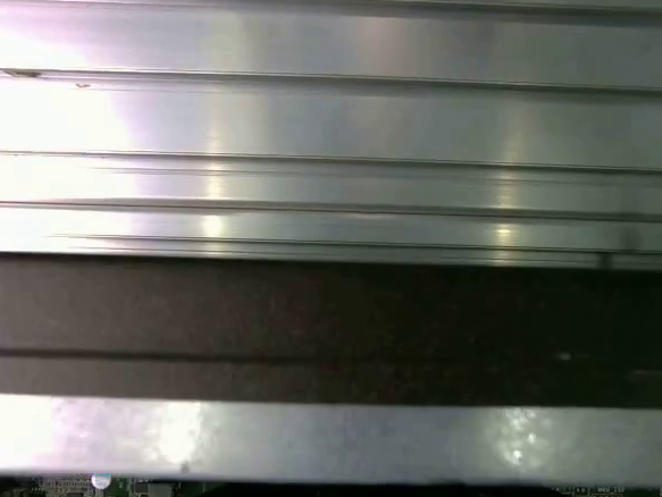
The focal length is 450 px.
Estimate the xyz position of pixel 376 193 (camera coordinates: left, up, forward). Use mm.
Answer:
(-22, 27, 218)

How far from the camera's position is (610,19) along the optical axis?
0.707 ft

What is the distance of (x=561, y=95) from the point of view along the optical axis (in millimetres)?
215

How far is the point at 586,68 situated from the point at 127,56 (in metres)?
0.22

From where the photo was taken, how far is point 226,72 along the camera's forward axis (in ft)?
0.72

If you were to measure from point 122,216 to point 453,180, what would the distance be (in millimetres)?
162

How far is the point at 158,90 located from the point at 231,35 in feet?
0.14

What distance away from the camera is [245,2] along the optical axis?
221 mm

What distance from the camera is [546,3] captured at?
0.22 m

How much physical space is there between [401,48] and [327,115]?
0.159 feet

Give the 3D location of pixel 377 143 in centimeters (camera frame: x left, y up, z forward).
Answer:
(-2.3, 5.1, 21.9)

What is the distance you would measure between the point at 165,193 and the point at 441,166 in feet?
0.44

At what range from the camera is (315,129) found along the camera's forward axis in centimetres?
21.9

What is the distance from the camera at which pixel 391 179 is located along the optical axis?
0.22 m

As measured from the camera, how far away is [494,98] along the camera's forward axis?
21.6cm

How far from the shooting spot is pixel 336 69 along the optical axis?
0.717 feet

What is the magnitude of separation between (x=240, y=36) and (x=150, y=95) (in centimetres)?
5.2

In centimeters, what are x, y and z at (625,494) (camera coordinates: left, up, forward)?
(-12.3, -10.3, 18.0)
